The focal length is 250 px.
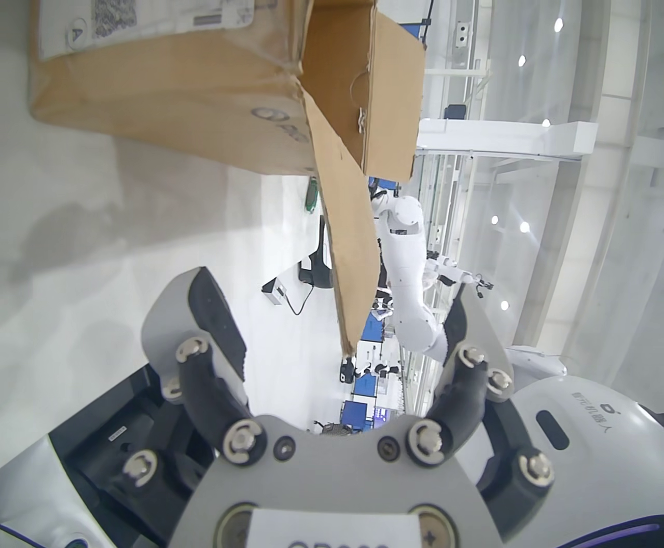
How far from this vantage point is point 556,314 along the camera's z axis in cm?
476.7

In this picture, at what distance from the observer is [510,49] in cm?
466.9

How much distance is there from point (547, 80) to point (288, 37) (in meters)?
6.698

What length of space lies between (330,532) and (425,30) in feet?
14.597

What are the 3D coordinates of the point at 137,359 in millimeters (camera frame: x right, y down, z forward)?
(-178, 76, 210)

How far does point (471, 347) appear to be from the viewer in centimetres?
8.3

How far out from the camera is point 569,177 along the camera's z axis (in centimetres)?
435.1

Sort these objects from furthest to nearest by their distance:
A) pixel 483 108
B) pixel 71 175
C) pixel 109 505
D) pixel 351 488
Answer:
pixel 483 108
pixel 109 505
pixel 71 175
pixel 351 488

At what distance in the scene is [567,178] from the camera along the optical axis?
172.60 inches

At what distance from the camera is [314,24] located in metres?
0.342

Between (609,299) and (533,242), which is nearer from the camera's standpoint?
(609,299)

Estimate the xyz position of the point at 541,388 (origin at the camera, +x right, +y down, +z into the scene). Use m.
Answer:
(0.347, 0.199, 0.407)

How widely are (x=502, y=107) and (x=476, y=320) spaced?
708.3 cm

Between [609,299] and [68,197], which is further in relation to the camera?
[609,299]

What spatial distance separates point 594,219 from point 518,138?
1.957 metres

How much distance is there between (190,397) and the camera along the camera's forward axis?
0.069 meters

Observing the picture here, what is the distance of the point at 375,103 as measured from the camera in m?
0.365

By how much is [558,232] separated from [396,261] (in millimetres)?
5882

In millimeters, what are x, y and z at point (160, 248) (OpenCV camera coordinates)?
(-165, -23, 222)

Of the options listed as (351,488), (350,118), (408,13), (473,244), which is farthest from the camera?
(473,244)

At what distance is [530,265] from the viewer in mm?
5270

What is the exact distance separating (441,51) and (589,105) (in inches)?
118.61

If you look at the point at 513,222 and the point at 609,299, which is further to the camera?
the point at 513,222
